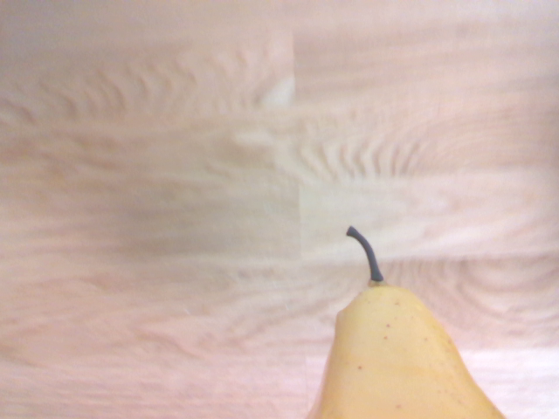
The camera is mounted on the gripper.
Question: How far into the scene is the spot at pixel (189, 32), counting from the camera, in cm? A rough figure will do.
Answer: 34 centimetres

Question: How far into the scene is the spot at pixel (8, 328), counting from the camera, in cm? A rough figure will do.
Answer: 36 centimetres

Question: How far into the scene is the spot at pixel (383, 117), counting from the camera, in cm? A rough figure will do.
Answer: 32 centimetres

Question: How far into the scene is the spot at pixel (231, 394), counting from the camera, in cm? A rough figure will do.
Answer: 34 centimetres

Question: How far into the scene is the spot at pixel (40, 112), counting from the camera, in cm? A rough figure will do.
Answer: 35 centimetres

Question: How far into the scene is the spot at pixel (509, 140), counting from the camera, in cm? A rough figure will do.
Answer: 31 centimetres

